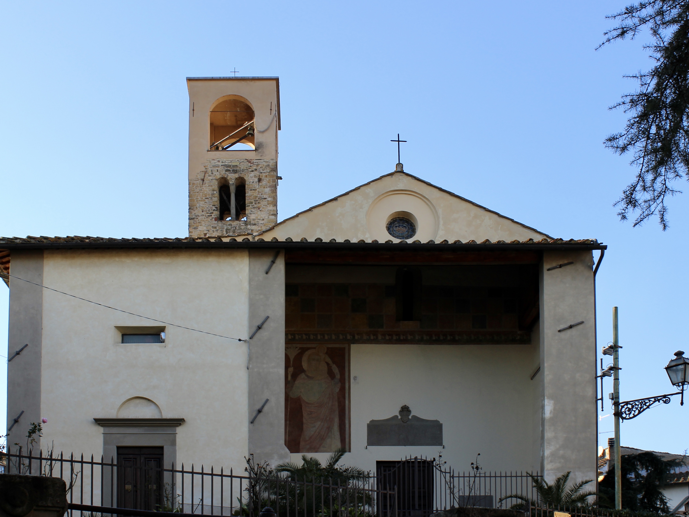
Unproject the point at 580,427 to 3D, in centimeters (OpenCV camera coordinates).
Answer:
(345, 247, 1391)

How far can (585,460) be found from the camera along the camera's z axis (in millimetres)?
13744

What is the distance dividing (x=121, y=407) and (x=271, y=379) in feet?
7.35

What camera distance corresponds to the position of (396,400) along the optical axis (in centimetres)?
1663

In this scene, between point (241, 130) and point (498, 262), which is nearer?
point (498, 262)

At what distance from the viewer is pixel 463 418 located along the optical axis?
16555 millimetres

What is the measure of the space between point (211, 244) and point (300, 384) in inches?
143

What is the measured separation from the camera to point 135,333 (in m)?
14.3

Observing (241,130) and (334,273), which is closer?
(334,273)

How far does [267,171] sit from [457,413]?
11.7 m

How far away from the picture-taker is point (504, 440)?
16380 mm

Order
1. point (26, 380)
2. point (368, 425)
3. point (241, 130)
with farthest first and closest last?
1. point (241, 130)
2. point (368, 425)
3. point (26, 380)

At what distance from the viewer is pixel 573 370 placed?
558 inches

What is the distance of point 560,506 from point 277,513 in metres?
6.22

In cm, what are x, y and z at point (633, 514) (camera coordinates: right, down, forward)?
(392, 348, 1294)

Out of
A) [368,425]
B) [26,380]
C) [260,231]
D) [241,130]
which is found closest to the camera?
[26,380]

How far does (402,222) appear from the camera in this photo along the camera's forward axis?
17506 millimetres

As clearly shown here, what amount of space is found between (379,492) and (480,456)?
505cm

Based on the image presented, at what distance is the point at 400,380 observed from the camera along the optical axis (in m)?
16.8

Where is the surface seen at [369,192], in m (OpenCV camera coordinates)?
(0.45, -1.20, 17.23)

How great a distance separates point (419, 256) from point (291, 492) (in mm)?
4256

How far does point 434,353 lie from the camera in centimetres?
1691

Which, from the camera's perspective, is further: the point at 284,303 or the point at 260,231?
the point at 260,231
